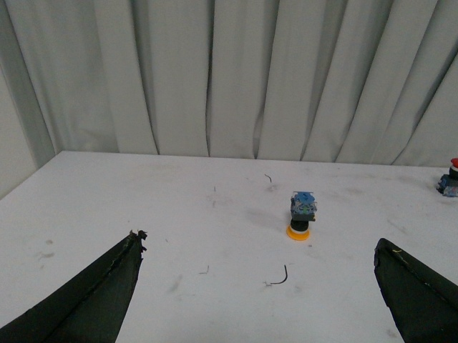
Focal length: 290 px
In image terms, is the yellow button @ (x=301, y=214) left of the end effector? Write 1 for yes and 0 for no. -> 0
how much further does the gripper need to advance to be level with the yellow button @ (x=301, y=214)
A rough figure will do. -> approximately 28 cm
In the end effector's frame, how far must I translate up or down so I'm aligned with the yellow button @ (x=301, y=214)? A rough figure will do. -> down 21 cm
